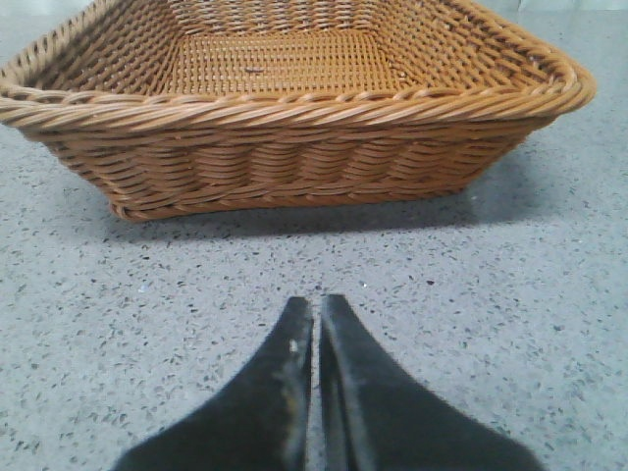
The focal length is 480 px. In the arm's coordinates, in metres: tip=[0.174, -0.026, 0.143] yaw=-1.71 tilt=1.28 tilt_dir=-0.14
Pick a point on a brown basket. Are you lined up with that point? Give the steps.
Brown basket: at (294, 117)
Going straight down, the gripper lands at: (307, 436)
Offset right in the image ~ -0.008 m
Offset up in the image ~ 0.085 m
Image right, in the arm's axes = (cos(yaw), sin(yaw)) = (cos(-1.71), sin(-1.71)) = (-0.139, -0.990)
Image up, in the arm's axes = (-sin(yaw), cos(yaw)) = (0.990, -0.139)
Move = offset right * image right + offset up * image up = -0.008 * (-0.139, -0.990) + 0.085 * (0.990, -0.139) = (0.085, -0.004) m
Target = tip + move = (0.174, -0.026) + (0.085, -0.004) = (0.259, -0.030) m
Length of the move = sqrt(0.085**2 + (-0.004)**2) = 0.085 m
Lined up (within 0.02 m)? 0.085 >= 0.02, so no
